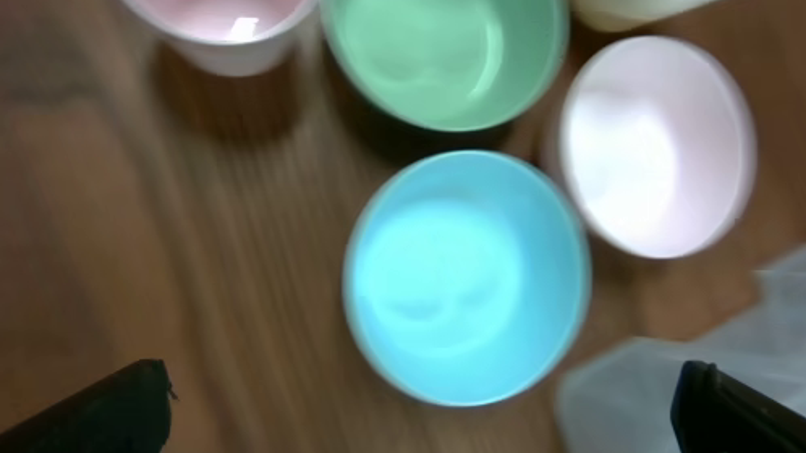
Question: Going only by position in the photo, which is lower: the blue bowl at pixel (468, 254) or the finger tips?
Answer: The finger tips.

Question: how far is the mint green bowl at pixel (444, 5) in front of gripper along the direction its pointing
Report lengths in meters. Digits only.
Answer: 0.244

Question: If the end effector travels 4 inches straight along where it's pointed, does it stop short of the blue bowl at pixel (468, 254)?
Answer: Yes.

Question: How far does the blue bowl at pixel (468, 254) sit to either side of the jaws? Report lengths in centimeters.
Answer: right 2.5

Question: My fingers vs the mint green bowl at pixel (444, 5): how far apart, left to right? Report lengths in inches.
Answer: right 0.4

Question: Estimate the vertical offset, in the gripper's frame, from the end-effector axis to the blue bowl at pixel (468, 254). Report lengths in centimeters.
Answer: down 8.3

